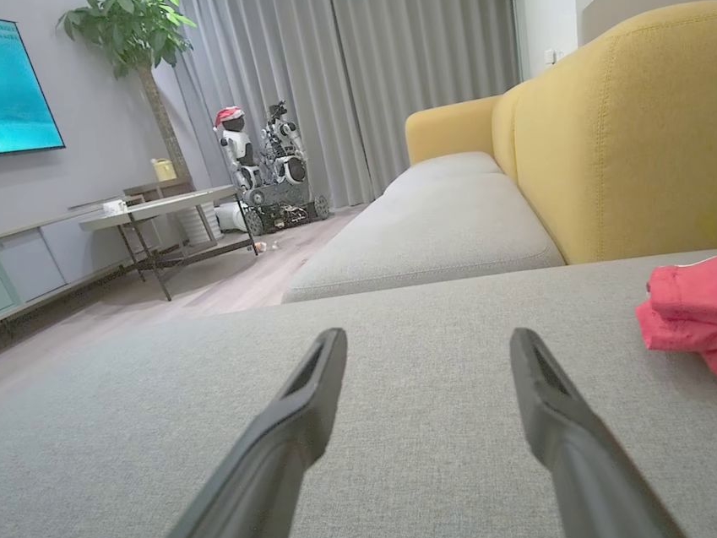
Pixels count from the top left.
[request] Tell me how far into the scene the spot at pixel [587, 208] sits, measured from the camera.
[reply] Approximately 64 cm.
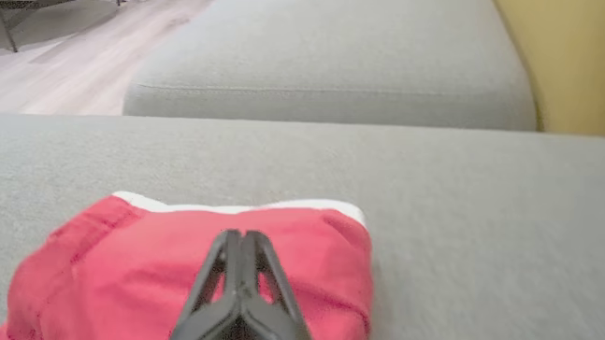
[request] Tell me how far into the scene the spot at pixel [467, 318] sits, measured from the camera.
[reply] Approximately 24 cm.
